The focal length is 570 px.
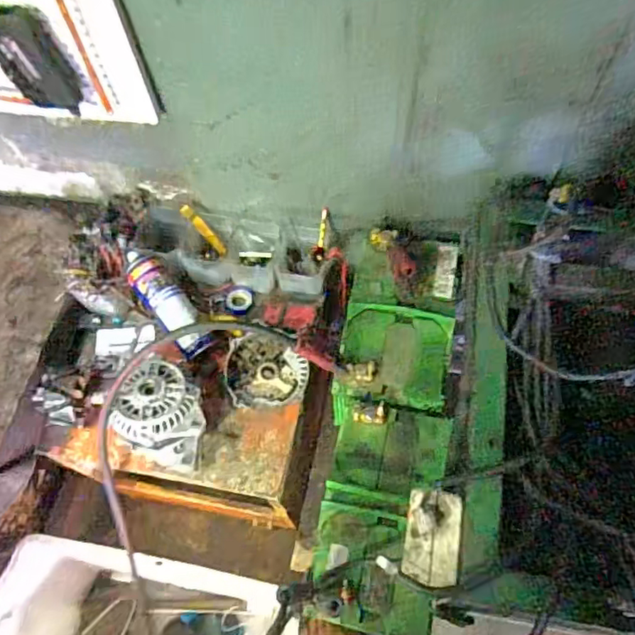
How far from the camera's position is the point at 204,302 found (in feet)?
3.627

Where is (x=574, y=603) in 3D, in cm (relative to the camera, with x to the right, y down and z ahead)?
(27.1, 30.2, 59.6)

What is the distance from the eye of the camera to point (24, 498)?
4.073 feet

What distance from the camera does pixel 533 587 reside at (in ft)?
2.024

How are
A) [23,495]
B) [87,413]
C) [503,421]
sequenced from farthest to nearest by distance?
[23,495] > [87,413] > [503,421]

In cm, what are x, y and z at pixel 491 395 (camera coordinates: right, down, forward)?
(21.1, 9.4, 68.5)

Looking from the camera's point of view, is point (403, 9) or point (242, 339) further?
point (242, 339)

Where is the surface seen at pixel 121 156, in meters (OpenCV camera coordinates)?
(-0.350, -0.286, 1.006)

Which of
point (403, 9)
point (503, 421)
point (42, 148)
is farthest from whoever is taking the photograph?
point (42, 148)

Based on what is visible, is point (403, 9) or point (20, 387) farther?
point (20, 387)

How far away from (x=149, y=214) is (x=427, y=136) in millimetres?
543

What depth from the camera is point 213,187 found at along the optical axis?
1.017 meters

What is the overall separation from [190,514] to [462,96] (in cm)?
118.0

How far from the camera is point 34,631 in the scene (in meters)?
1.133

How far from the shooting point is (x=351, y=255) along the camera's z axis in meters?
0.968

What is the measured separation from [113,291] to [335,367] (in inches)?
18.36

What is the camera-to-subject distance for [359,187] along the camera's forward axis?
0.925 m

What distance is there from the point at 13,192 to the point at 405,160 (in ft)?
2.753

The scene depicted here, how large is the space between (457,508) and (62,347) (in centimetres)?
75.7

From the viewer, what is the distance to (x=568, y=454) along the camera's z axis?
2.109 feet

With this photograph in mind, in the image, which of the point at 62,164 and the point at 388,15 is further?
the point at 62,164

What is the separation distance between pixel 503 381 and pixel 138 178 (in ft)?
2.456

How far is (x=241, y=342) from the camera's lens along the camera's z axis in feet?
3.208
